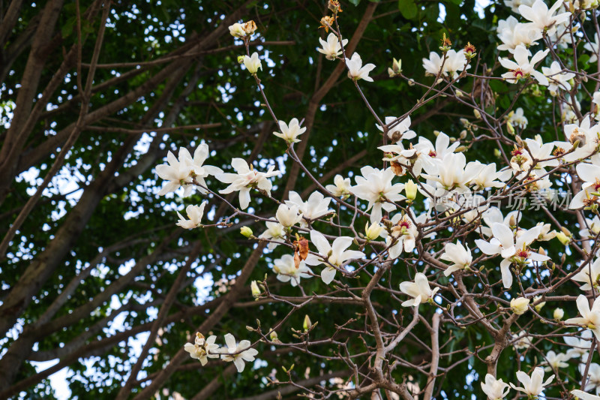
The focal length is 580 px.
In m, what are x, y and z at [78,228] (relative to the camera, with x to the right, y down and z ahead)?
(-1.29, 0.17, 3.40)

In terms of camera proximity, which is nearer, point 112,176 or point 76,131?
point 76,131

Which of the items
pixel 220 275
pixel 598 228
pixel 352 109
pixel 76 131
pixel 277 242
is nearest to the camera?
pixel 277 242

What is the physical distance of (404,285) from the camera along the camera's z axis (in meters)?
1.41

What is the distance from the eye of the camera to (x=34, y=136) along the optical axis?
3664mm

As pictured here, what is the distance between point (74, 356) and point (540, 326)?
266 cm

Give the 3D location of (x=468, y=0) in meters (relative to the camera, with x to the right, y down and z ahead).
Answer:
(0.74, -0.87, 2.56)

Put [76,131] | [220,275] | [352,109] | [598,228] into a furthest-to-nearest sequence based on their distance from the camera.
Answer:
[220,275] > [352,109] > [76,131] > [598,228]

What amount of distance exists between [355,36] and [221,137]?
5.40 feet

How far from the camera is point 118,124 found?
373 centimetres

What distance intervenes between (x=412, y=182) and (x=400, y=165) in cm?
5

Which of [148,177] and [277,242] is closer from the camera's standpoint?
[277,242]

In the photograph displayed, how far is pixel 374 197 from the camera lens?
1336 millimetres

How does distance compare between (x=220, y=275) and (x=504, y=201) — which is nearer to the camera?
(x=504, y=201)

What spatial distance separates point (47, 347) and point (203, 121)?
2.34m

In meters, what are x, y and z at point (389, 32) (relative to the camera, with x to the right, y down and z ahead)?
(0.41, -0.77, 2.70)

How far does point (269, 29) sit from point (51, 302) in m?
2.87

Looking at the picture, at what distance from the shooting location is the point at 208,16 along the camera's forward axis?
140 inches

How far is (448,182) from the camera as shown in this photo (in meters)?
1.29

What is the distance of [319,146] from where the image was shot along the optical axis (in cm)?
331

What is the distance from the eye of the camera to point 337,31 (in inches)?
63.3

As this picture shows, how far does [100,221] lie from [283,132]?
349 cm

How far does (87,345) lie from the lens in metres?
3.45
